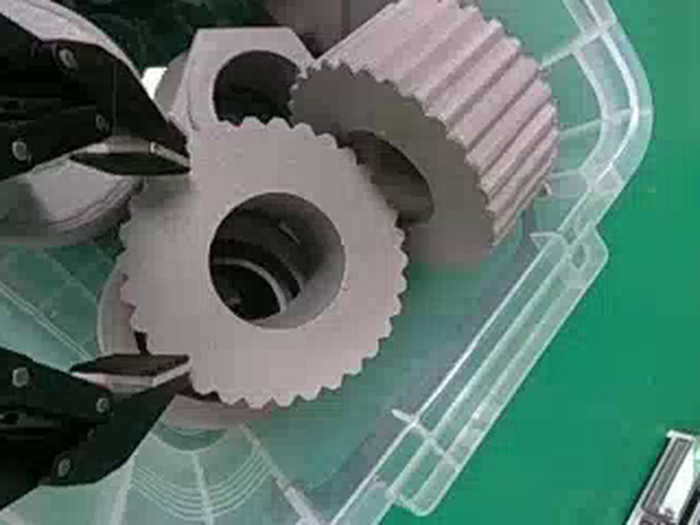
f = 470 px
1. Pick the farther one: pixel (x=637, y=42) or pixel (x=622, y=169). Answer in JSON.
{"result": "pixel (x=637, y=42)"}
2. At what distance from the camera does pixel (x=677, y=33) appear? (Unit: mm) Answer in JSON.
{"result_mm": 434}
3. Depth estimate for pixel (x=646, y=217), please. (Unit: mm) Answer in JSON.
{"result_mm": 405}
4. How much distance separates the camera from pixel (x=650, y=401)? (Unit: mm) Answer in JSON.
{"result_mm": 396}
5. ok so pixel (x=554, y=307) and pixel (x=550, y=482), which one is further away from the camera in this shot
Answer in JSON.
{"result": "pixel (x=550, y=482)"}
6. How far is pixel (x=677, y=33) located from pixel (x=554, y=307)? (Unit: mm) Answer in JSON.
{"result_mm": 421}
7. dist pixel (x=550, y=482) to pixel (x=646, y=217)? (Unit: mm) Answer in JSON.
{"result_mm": 246}
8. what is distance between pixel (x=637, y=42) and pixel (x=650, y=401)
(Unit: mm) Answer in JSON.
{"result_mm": 327}
